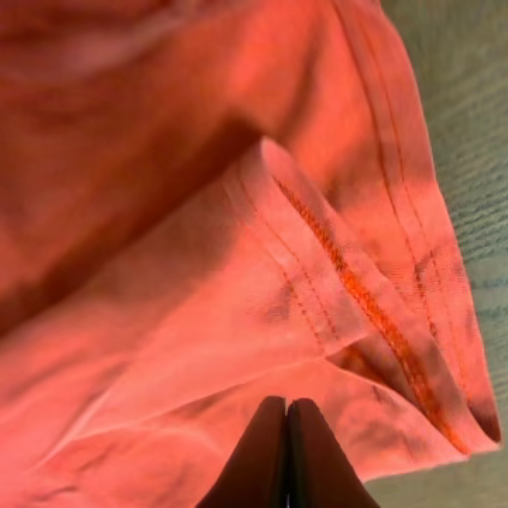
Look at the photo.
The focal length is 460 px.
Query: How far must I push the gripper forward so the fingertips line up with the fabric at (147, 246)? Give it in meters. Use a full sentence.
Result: In the gripper's forward direction, the gap from the tips to the fabric at (147, 246) measures 0.075 m.
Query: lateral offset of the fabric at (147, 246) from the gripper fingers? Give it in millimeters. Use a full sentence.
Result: Centering the tool tip on the fabric at (147, 246) calls for a sideways translation of 49 mm to the left.
